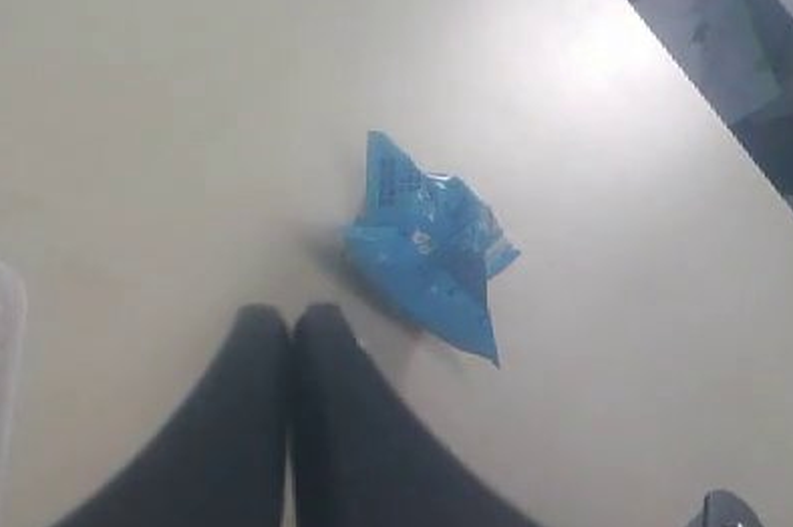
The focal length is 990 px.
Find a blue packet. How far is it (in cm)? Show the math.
Location: (425, 242)
Edge pixels: (397, 310), (468, 190)
Size in the image = sqrt((468 - 397)^2 + (310 - 190)^2) = 139 px
True size ≈ 8.3 cm
Depth = focal length * true size / size in the image = 990 * 8.3 / 139 = 59.1 cm
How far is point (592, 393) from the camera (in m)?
0.648
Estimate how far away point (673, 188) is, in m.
0.828
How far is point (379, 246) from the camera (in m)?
0.544
